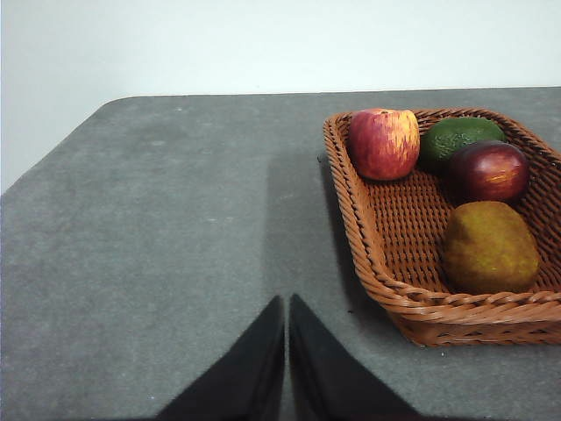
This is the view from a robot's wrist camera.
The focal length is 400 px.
Estimate the distance between the camera and pixel <225, 377>. Answer: 78 mm
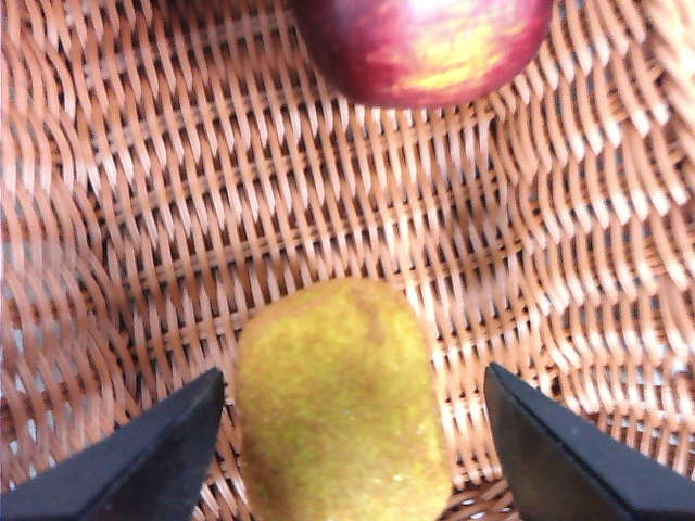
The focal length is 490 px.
Estimate the distance between the camera and pixel <242, 281>. Answer: 160 mm
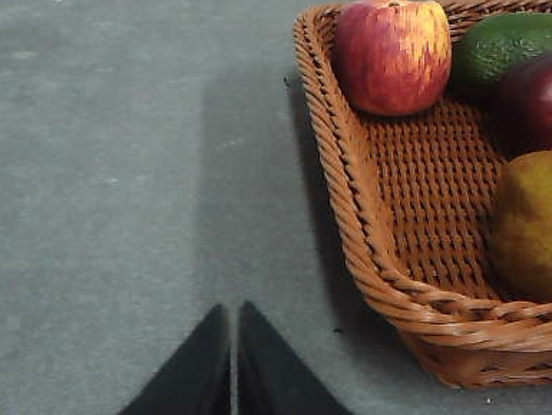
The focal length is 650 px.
Estimate the distance between the camera and pixel <458, 59>. Answer: 408 mm
